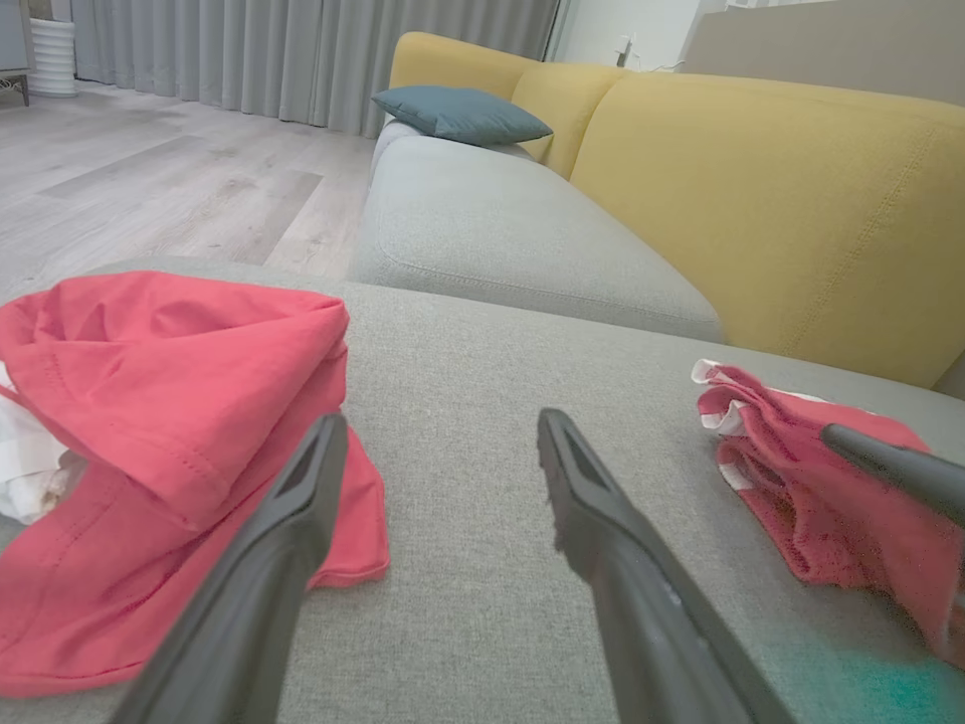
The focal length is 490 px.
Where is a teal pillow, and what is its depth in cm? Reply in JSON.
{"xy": [459, 114], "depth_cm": 156.3}
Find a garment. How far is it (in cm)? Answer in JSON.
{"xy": [178, 370], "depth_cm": 18.1}
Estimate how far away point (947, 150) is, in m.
0.55
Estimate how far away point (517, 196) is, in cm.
94.6
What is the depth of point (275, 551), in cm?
7.3
